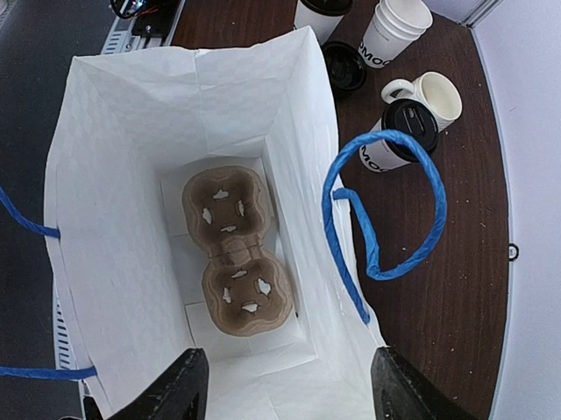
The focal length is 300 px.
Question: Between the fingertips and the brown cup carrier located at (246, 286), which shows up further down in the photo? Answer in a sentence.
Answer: In the photo, the fingertips appear further down.

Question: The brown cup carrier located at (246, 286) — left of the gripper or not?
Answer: Yes.

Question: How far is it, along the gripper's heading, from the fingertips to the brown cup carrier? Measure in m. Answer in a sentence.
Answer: Ignoring sideways offset, the brown cup carrier is ahead of the fingertips along the gripper's axis by 0.258 metres.

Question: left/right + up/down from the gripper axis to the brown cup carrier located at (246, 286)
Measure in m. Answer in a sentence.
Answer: It's 0.055 metres left and 0.171 metres down in the gripper's frame.

